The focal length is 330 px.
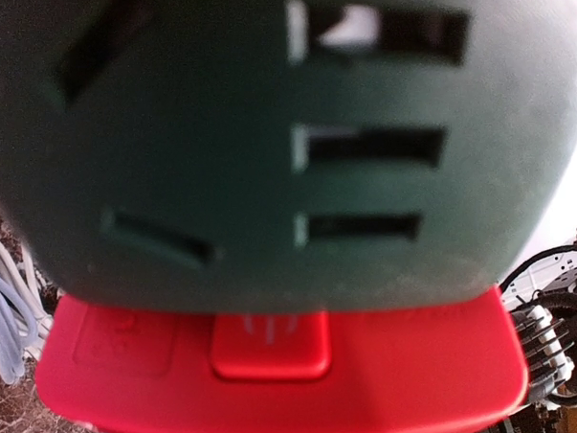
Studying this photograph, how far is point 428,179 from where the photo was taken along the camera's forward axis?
47 mm

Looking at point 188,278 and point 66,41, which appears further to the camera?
point 188,278

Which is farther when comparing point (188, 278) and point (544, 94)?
point (188, 278)

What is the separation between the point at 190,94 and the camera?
0.133 ft

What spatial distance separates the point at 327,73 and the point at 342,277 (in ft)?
0.11

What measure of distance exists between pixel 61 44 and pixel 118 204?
2.7cm

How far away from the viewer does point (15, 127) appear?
0.132 ft

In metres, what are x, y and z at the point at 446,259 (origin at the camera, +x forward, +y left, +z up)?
(0.055, -0.029, -0.008)

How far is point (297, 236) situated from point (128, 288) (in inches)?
1.42

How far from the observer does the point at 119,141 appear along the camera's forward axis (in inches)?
1.70

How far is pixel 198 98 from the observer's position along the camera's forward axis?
4.1 cm

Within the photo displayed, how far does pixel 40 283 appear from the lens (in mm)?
214

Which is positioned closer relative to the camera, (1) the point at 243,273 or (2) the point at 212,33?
(2) the point at 212,33

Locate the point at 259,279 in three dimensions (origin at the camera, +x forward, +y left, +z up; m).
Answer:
(0.057, 0.005, -0.011)

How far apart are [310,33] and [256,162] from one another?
0.02 meters

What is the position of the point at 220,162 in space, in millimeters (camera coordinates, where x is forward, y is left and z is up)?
(45, 10, 8)

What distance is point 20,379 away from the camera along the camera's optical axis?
17.1 centimetres

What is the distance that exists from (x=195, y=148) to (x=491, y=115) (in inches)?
1.72

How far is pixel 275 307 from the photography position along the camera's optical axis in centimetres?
6.0

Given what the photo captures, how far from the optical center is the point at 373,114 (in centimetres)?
4.2
